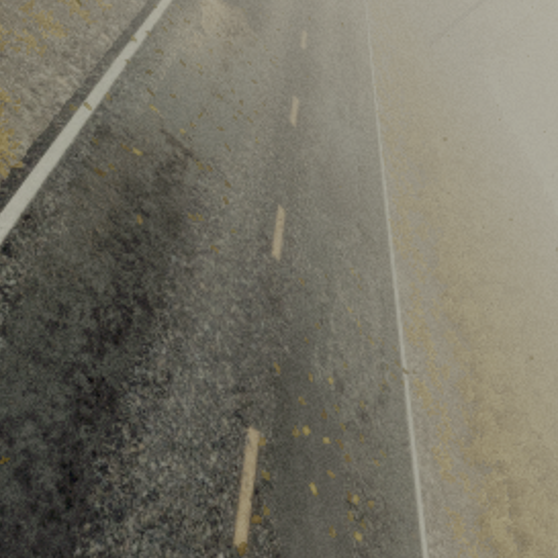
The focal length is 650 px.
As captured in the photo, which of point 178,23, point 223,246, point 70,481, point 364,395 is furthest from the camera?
point 178,23

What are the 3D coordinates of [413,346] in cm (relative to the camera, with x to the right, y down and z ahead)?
(291, 140, 1372)

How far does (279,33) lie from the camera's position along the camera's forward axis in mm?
17593

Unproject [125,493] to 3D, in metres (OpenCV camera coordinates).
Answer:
(-1.40, 1.99, 6.34)

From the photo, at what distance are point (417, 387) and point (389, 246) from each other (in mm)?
3983

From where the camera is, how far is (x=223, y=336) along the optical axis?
8.68m

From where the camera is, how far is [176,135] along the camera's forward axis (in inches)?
420

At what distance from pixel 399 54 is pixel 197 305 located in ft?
84.3

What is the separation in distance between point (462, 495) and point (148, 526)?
7346mm

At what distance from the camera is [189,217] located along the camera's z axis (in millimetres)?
9539

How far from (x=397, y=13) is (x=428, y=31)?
6.88m

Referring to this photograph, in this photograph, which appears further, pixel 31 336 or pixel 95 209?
pixel 95 209

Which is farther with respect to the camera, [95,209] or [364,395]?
[364,395]

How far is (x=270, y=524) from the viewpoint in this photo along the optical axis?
24.5 ft

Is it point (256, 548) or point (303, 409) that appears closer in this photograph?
point (256, 548)

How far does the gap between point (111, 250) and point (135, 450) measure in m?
2.54

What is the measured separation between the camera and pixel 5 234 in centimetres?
710

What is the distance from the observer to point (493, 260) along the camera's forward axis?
2219 centimetres

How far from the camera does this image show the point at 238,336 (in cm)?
890

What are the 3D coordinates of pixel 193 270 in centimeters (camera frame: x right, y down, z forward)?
(-112, -13, 897)

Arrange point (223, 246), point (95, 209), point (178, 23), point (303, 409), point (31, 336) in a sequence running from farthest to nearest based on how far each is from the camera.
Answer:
point (178, 23) > point (223, 246) > point (303, 409) > point (95, 209) > point (31, 336)

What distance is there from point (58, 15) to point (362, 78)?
45.2ft

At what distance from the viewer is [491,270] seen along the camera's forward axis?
836 inches
